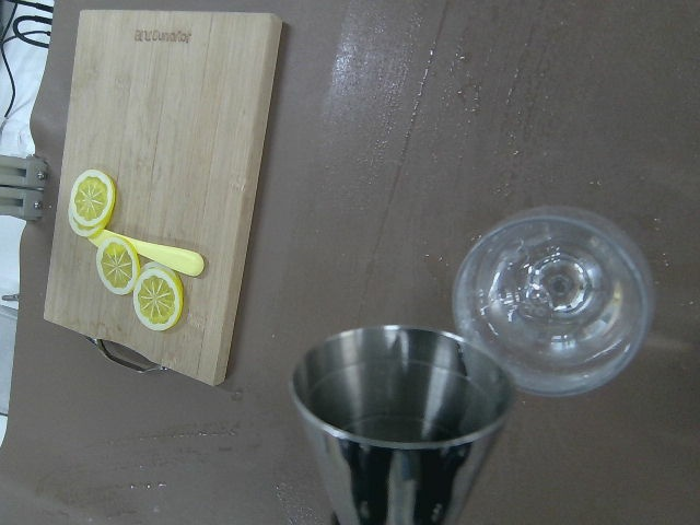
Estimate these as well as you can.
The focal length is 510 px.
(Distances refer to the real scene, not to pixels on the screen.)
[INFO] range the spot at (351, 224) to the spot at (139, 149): 23 centimeters.
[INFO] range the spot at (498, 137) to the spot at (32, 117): 51 centimeters.
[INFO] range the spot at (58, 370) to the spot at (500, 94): 54 centimeters.
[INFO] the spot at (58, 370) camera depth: 57 centimeters.
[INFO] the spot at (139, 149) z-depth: 49 centimeters.
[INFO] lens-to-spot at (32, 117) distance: 56 centimeters.
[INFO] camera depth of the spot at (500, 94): 36 centimeters.
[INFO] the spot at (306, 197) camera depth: 43 centimeters.
